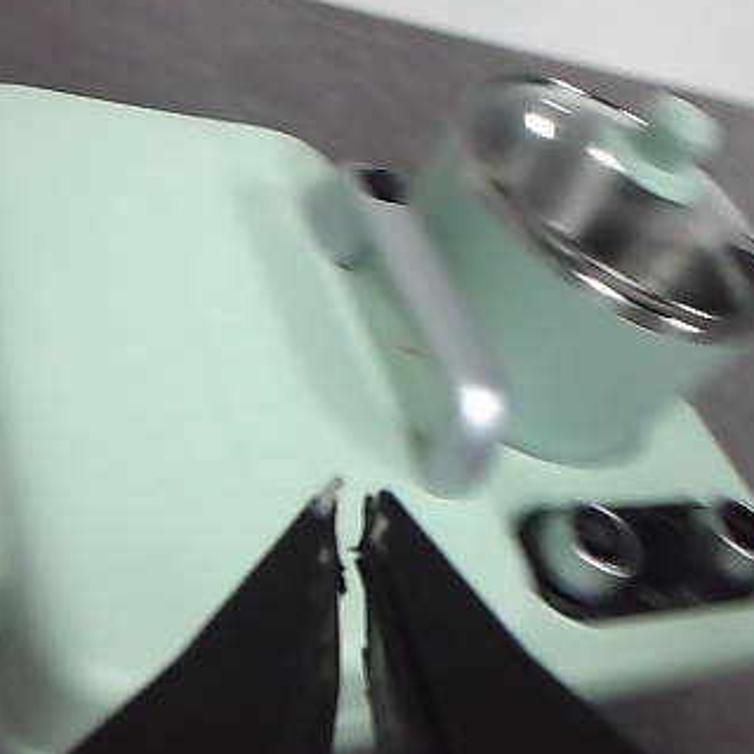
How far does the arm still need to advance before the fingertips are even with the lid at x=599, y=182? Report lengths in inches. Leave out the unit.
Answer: 12.8
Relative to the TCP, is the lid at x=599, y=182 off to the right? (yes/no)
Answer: Yes
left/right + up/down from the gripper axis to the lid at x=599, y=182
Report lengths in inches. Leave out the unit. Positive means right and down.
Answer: 4.0, 2.0
